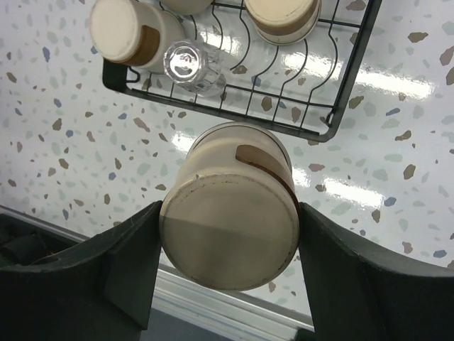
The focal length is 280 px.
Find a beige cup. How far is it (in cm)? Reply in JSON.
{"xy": [229, 225], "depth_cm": 12.3}
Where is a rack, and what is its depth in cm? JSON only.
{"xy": [292, 89], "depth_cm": 35.8}
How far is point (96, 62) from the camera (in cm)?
41.4
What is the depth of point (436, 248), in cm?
37.3
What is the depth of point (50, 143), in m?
0.48
